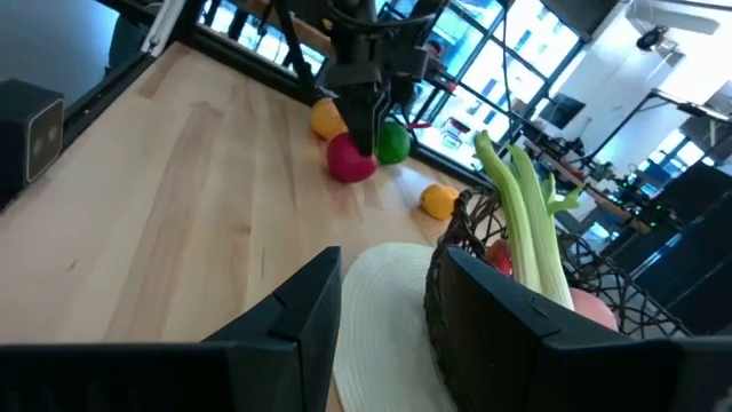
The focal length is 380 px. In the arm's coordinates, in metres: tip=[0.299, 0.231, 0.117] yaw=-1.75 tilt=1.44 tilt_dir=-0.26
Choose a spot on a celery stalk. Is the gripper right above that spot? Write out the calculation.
Celery stalk: pixel (496, 167)
Going straight down, the gripper lands: below the picture
Error right in the picture ≈ 0.158 m
Error up in the picture ≈ 0.278 m
Picture right, in the arm's axes = (cos(yaw), sin(yaw)) = (cos(-1.75), sin(-1.75)) = (-0.178, -0.984)
Picture up, in the arm's axes = (-sin(yaw), cos(yaw)) = (0.984, -0.178)
Move = error right · picture right + error up · picture up = 0.158 · (-0.178, -0.984) + 0.278 · (0.984, -0.178) = (0.245, -0.205) m
Goal = tip + move = (0.299, 0.231) + (0.245, -0.205) = (0.544, 0.026) m
Distance to move = √(0.245² + (-0.205)²) = 0.319 m
Lined up (within 0.02 m)? 0.319 ≥ 0.02, so no
